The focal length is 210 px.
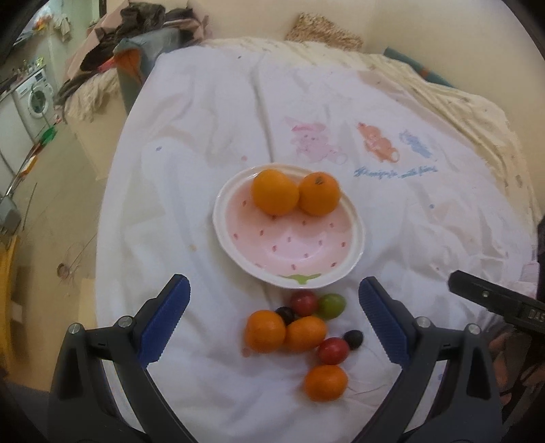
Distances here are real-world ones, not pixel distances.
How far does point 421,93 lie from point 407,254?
2.990ft

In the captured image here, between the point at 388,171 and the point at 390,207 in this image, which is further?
the point at 388,171

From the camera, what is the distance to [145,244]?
20.8 centimetres

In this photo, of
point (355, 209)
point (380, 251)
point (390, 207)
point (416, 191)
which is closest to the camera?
point (380, 251)

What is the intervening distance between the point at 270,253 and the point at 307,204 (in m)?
0.081

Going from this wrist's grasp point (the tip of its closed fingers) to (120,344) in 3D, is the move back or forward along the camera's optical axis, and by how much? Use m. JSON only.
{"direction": "back", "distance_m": 0.082}

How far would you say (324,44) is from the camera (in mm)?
907

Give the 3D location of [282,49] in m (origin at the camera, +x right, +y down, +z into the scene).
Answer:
(0.040, -0.806, 0.763)

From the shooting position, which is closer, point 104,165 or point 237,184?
point 237,184

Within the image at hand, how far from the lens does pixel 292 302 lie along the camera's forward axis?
20.7 cm

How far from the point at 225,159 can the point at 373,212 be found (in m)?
0.251

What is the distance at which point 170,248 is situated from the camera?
0.208m

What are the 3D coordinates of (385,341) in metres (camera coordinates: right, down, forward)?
(0.048, 0.053, 0.070)

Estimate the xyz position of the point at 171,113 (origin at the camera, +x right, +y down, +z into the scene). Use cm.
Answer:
(-19.3, -19.8, 32.7)

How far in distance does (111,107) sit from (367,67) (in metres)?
1.216

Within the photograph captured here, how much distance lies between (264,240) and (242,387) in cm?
17.6

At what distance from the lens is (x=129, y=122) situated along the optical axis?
0.932ft

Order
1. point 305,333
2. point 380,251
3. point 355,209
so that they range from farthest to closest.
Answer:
point 355,209
point 380,251
point 305,333

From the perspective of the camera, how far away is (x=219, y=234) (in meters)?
0.228

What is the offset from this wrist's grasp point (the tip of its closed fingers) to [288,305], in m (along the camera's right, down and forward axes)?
(0.016, 0.060, 0.085)

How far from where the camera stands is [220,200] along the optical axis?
0.851 feet

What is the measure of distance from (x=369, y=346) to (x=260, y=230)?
20.0 cm

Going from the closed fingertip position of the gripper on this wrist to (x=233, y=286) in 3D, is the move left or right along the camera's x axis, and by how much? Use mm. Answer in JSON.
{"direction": "left", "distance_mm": 43}

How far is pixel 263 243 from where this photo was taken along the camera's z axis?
0.851 ft

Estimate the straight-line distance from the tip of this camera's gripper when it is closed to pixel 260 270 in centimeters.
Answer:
8.6

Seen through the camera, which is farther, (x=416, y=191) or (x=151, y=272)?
(x=416, y=191)

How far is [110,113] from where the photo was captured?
0.490m
